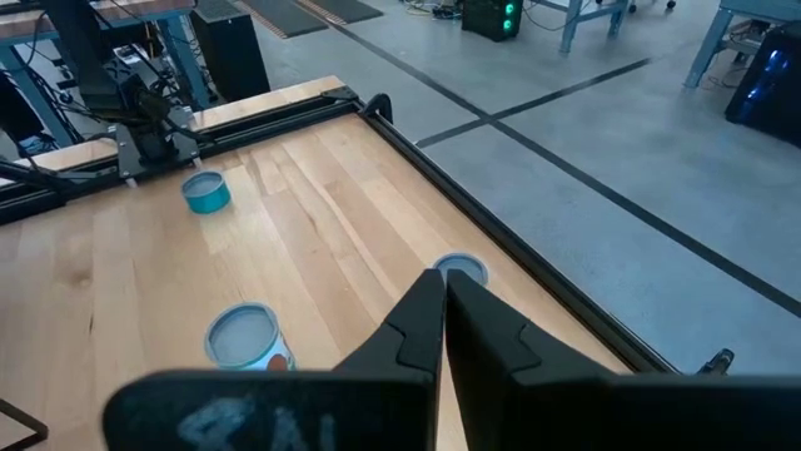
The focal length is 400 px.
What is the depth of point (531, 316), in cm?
45.2
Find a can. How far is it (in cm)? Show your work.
Position in the image: (245, 345)
Opposite edges: (205, 336), (282, 336)
Size in pixels = 282 - 205 = 77 px
True size ≈ 6.8 cm
Distance from the camera = focal length * true size / size in pixels = 400 * 6.8 / 77 = 35.3 cm
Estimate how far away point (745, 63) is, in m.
2.905
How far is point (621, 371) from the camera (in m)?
0.399
